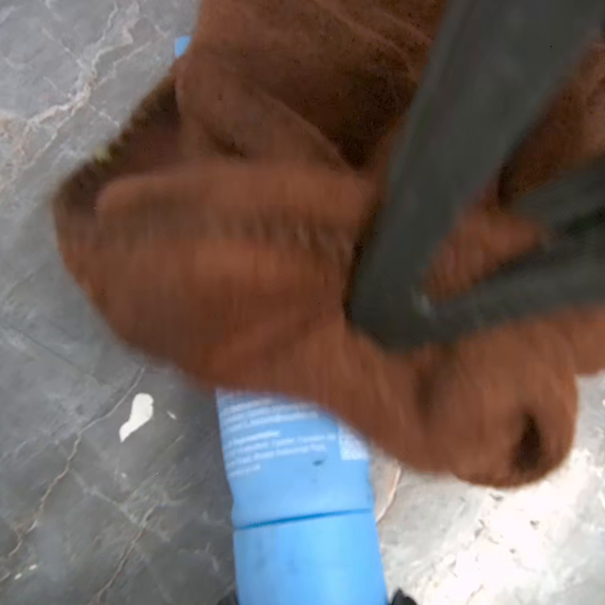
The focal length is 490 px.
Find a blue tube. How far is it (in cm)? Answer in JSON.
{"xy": [310, 572], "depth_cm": 8.3}
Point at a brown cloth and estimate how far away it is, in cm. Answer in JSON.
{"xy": [212, 221], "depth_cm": 8.9}
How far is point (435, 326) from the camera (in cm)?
9.2
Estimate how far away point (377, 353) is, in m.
0.096
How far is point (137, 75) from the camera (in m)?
0.139
